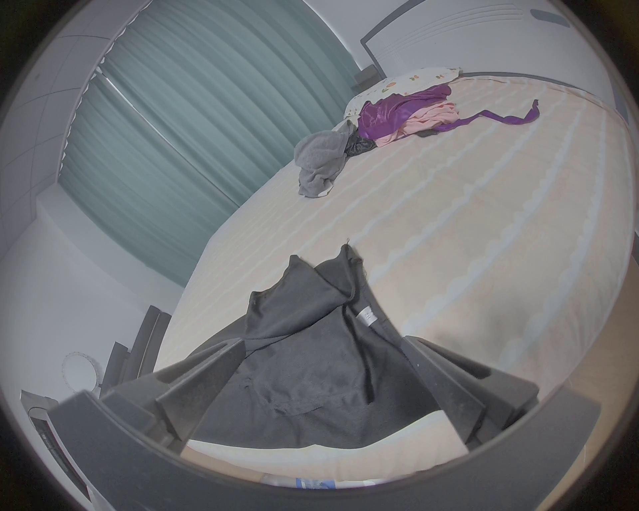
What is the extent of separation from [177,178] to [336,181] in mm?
1757

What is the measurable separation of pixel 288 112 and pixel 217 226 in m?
1.34

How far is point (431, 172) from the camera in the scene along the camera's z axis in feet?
0.79

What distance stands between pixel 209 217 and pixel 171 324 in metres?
1.25

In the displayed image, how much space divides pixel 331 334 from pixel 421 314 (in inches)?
3.68

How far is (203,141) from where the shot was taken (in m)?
1.16

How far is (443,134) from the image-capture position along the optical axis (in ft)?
0.91

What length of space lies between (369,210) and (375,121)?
0.997ft

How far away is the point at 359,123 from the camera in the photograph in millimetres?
432

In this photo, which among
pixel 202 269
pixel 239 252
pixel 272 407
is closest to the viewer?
pixel 272 407

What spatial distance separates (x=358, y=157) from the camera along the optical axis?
453mm

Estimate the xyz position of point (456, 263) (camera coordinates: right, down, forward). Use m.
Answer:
(0.139, 0.009, 0.146)

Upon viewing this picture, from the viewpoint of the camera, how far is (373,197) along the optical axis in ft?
0.98

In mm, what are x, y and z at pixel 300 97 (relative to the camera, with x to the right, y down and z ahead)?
(-157, -1320, 1124)

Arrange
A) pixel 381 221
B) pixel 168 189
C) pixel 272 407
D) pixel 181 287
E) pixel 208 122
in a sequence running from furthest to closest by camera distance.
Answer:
pixel 181 287 → pixel 168 189 → pixel 208 122 → pixel 381 221 → pixel 272 407

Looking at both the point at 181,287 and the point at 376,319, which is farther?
the point at 181,287

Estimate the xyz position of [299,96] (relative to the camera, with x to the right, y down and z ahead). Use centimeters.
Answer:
(-16.8, -132.2, 111.8)

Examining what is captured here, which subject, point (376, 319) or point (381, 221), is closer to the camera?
point (376, 319)

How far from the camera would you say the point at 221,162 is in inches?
52.13

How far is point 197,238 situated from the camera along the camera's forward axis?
1761 mm

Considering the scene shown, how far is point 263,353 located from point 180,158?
1.86 m

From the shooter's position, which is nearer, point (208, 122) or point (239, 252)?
point (239, 252)

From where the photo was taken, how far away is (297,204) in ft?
1.64
